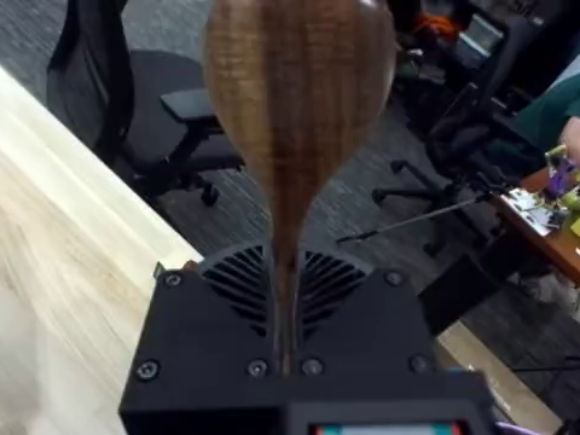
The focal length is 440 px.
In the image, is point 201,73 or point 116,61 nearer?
point 116,61

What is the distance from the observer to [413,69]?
3168 mm

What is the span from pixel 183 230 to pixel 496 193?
1090 mm

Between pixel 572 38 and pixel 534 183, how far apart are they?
2430 millimetres

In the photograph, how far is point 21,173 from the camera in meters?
0.493

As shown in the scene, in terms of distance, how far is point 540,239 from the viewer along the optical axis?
3.911ft

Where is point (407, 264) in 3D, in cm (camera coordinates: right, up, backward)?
(56.4, -22.3, -213.8)

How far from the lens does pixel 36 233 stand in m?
0.453

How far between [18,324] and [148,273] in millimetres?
131

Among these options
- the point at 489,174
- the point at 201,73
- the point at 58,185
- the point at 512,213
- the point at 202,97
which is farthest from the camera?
the point at 201,73

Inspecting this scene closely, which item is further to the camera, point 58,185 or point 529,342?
point 529,342

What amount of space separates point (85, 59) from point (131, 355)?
0.983 metres

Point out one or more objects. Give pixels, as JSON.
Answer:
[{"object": "wooden spoon", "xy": [299, 90]}]

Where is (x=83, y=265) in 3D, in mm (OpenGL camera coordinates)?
(-214, -50, -454)

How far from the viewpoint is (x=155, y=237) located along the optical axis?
1.697 ft

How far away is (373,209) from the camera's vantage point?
2329 millimetres

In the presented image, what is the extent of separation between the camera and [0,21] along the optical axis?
204.6 centimetres

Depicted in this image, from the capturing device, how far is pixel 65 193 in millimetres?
502
